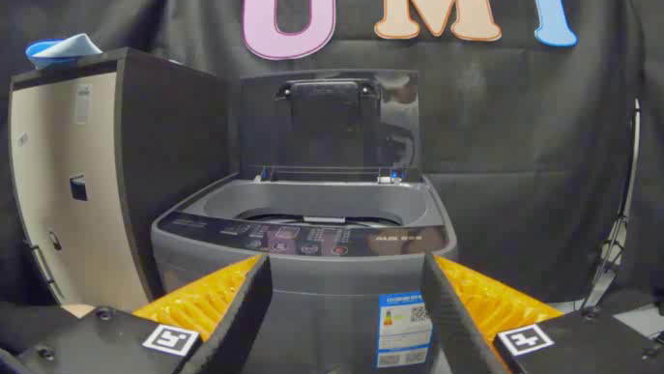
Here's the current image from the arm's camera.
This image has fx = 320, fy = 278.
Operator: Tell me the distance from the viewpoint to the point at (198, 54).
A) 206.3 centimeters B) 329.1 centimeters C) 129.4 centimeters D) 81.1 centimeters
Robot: D)
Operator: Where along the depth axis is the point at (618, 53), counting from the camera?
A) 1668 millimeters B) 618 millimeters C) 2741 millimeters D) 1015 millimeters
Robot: B)
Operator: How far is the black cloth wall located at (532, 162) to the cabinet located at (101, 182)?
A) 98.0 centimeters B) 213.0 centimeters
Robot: A)
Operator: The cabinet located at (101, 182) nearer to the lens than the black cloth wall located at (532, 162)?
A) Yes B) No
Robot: A)
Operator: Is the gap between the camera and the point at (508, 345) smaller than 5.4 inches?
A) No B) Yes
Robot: B)
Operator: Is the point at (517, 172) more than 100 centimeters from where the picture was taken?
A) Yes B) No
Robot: B)
